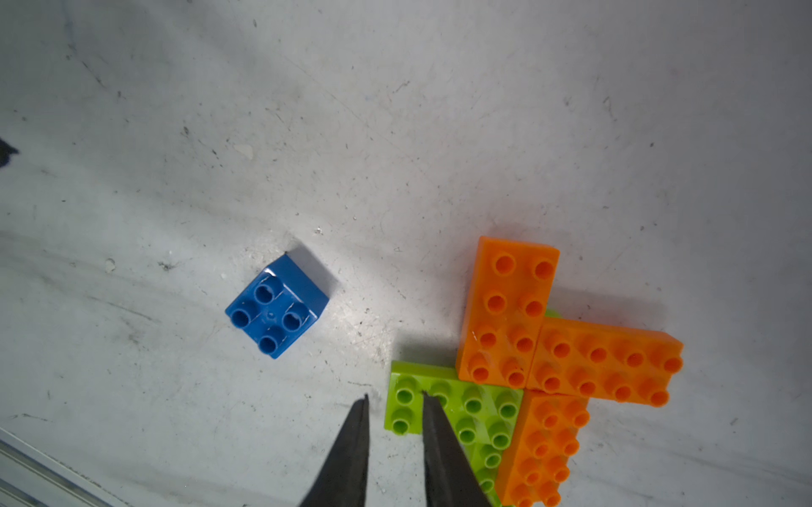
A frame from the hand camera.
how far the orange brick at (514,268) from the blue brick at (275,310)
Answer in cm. 10.5
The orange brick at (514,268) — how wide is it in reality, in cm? 3.4
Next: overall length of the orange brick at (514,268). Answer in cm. 6.4
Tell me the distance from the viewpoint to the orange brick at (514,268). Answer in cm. 11.7
